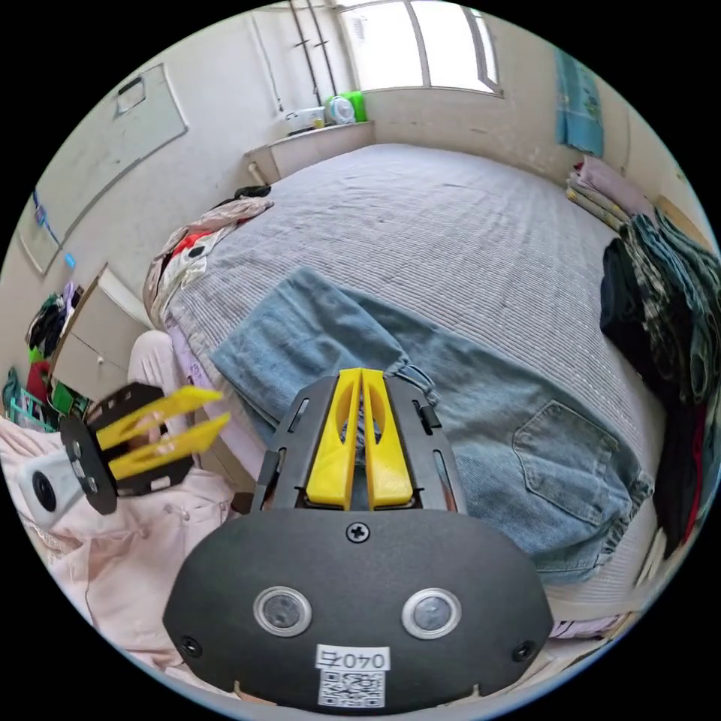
The spot at (410, 203) farther than the spot at (444, 359) by? -> Around 24.8 cm deeper.
Which one is farther, camera-wise: the spot at (186, 351) or the spot at (546, 388)? -> The spot at (186, 351) is more distant.
Which of these two is further from the camera: the spot at (411, 221), the spot at (474, 499)? -> The spot at (411, 221).
